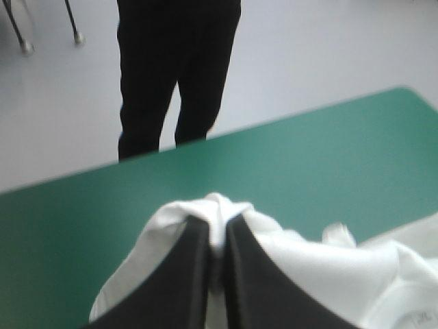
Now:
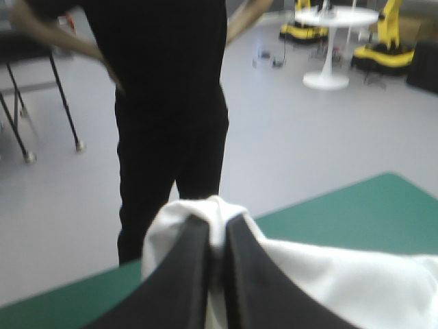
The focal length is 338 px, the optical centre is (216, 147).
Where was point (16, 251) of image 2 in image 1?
[17, 137]
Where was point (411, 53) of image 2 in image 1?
out of view
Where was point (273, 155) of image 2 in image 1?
[281, 67]
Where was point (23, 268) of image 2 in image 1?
[25, 154]
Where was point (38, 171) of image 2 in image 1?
[36, 61]
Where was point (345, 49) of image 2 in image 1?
out of view
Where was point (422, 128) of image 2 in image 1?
out of view
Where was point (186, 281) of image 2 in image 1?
on the gripper
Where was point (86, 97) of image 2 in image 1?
out of view
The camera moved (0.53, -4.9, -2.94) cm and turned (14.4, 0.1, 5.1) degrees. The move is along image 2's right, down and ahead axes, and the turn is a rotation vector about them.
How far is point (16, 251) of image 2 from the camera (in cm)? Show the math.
Match in image 1: (17, 137)
Lens distortion: small
Corrected for the turn = (17, 137) rotated by (-14.4, -0.1, -5.1) degrees = (14, 242)
Shift in y = 242 - 251 = -9 px, too small to triangulate
Estimated depth ≈ 188.1 cm
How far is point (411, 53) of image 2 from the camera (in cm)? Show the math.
Match in image 1: out of view, so can't triangulate
Estimated depth ≈ 353.8 cm
